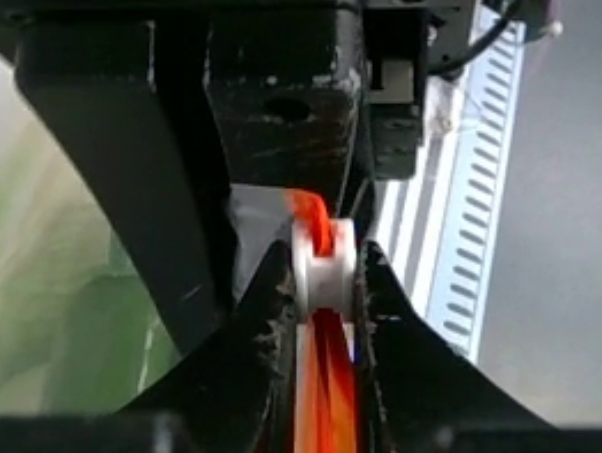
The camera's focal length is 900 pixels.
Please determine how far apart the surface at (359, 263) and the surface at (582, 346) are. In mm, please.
453 mm or so.

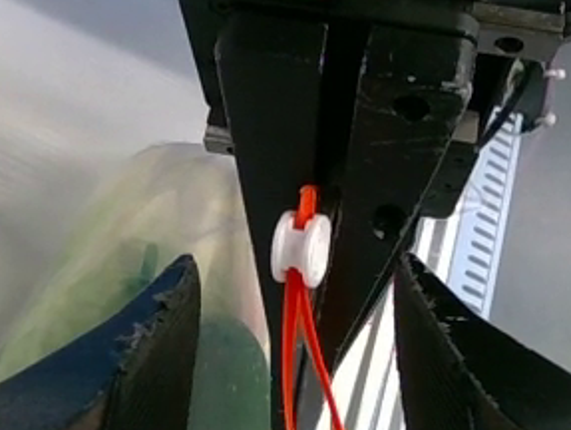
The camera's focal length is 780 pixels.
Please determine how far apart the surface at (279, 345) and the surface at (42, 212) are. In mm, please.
254 mm or so.

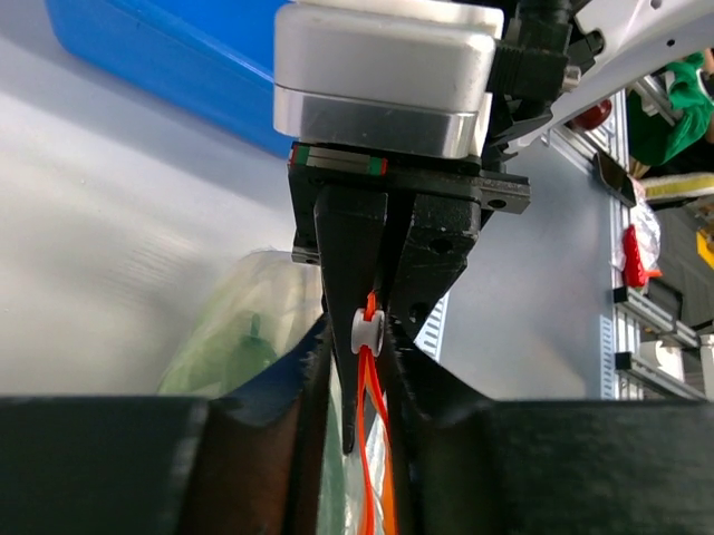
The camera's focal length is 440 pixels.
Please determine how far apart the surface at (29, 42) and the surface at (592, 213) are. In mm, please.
850 mm or so.

